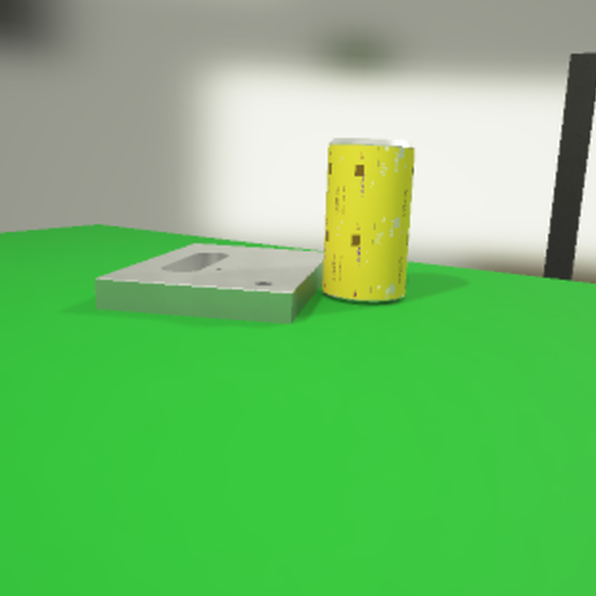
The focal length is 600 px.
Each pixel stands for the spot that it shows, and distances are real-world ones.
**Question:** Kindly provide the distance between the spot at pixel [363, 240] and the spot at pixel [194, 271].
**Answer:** Around 6.4 in

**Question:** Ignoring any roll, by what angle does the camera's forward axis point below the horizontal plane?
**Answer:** Around 13 degrees

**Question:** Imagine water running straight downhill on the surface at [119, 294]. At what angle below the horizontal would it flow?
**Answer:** Around 90 degrees

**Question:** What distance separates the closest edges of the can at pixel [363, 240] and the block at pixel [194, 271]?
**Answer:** Around 0.2 in

